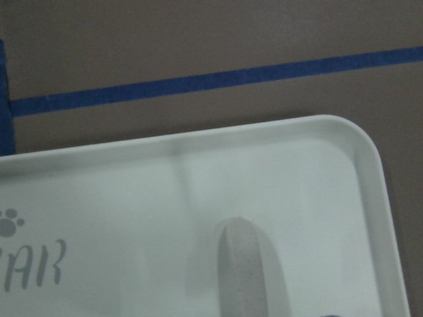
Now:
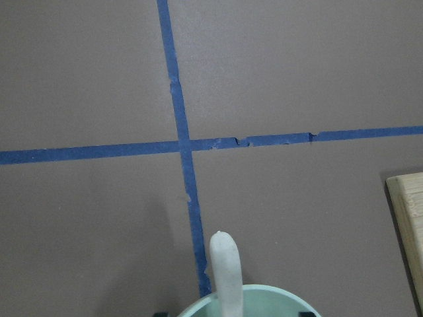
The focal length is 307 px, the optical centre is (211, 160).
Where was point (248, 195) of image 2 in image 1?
out of view
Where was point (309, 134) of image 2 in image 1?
out of view
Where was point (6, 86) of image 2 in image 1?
out of view
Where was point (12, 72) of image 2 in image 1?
out of view
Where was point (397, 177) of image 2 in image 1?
out of view
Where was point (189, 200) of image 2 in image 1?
out of view
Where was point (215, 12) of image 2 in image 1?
out of view
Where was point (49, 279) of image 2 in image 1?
out of view
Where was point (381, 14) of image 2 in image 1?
out of view
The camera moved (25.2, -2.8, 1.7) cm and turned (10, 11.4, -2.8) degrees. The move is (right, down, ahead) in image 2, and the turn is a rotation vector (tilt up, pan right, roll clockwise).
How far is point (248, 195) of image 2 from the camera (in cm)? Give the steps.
In image 1: out of view, so can't triangulate
Estimated depth ≈ 26.3 cm
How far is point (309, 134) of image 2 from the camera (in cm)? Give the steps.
In image 1: out of view, so can't triangulate
Estimated depth ≈ 29.7 cm
